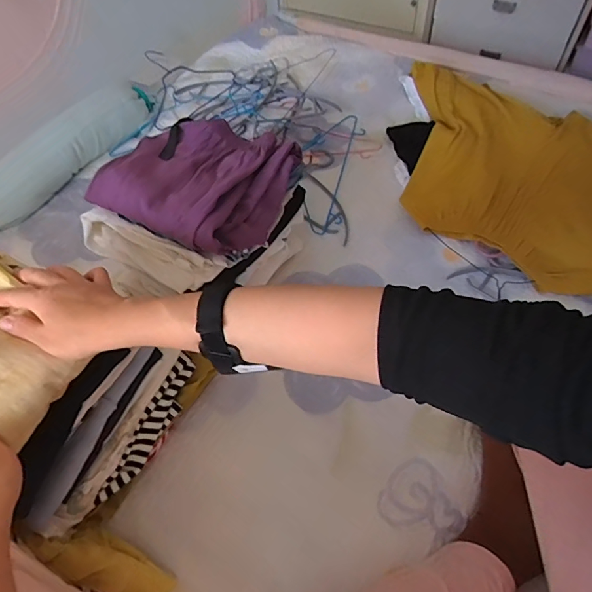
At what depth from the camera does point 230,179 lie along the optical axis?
0.610m

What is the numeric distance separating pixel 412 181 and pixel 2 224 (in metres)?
0.834

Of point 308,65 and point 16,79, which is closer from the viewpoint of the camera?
point 16,79

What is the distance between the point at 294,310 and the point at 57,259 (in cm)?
69.8

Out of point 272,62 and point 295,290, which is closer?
point 295,290

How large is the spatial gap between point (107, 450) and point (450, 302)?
46.1 cm

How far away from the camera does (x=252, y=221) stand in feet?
1.988

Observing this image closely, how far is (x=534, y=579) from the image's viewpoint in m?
0.492

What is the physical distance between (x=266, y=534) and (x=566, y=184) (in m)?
0.829

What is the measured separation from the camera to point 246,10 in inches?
49.25

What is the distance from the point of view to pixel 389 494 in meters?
0.565

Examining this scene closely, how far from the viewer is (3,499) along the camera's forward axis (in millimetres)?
308

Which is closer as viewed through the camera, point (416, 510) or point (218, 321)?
point (218, 321)

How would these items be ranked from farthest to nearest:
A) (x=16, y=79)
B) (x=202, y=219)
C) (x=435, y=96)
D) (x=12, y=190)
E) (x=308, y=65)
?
(x=308, y=65) > (x=435, y=96) > (x=12, y=190) > (x=16, y=79) > (x=202, y=219)

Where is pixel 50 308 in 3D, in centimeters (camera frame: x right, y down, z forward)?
(-21.7, 1.1, 37.6)

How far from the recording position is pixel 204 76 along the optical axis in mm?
1096

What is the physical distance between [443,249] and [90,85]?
80.3 cm

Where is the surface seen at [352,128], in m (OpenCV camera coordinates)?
(0.133, -0.393, 0.996)

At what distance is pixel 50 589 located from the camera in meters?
0.411

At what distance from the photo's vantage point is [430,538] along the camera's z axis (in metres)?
0.544

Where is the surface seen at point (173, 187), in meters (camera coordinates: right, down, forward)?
(-0.174, -0.154, 0.606)

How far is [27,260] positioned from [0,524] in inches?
25.74

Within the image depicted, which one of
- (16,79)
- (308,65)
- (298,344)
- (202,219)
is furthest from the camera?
(308,65)
